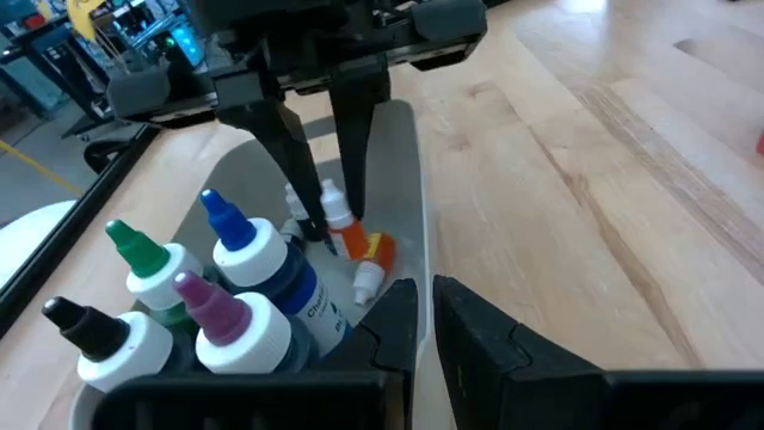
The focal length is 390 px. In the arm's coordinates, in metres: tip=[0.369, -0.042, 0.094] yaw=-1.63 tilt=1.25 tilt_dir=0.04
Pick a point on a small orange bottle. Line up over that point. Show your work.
Small orange bottle: at (357, 244)
Where the gripper would land: below the image
Offset right in the image ~ -0.043 m
Offset up in the image ~ 0.085 m
Image right, in the arm's axes = (cos(yaw), sin(yaw)) = (cos(-1.63), sin(-1.63)) = (-0.059, -0.998)
Image up, in the arm's axes = (-sin(yaw), cos(yaw)) = (0.998, -0.059)
Move = offset right * image right + offset up * image up = -0.043 * (-0.059, -0.998) + 0.085 * (0.998, -0.059) = (0.087, 0.038) m
New position = tip + move = (0.369, -0.042) + (0.087, 0.038) = (0.456, -0.004) m
Length of the move = sqrt(0.087**2 + 0.038**2) = 0.095 m
Lined up before the move (within 0.02 m)? 0.095 >= 0.02, so no
